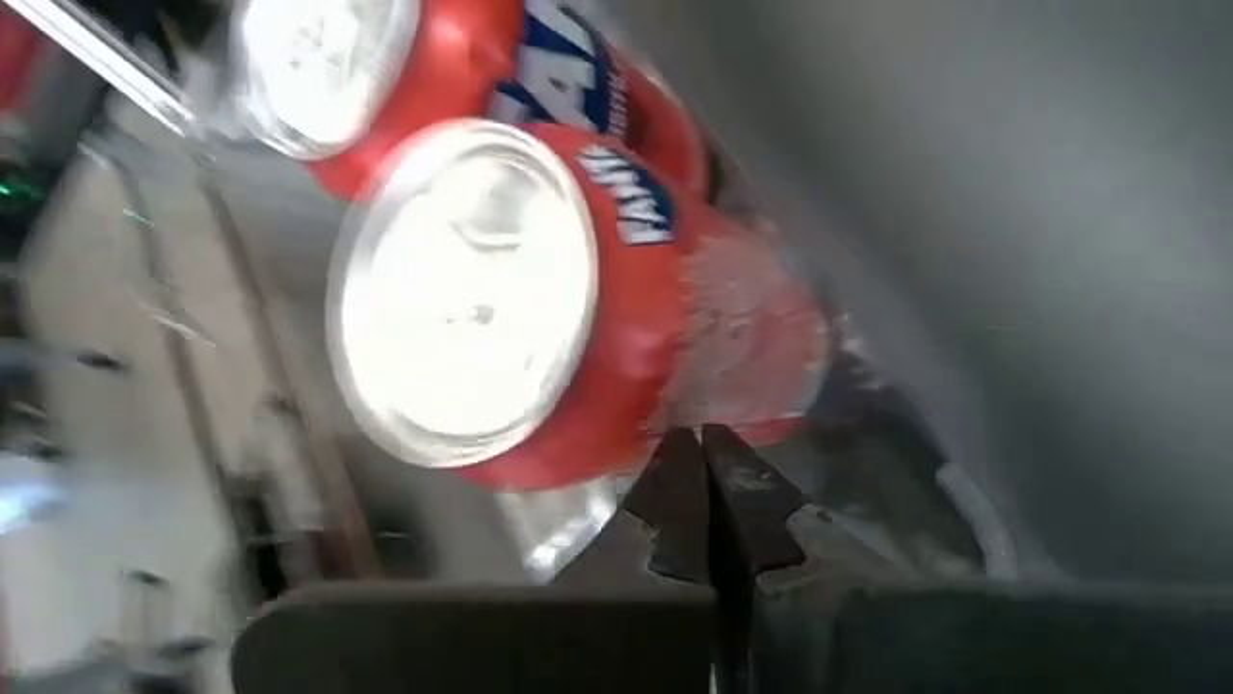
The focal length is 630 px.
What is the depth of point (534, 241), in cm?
8.6
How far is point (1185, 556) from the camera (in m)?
0.15
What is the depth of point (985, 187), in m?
0.17
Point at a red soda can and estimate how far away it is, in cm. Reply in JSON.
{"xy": [563, 317], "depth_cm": 8.2}
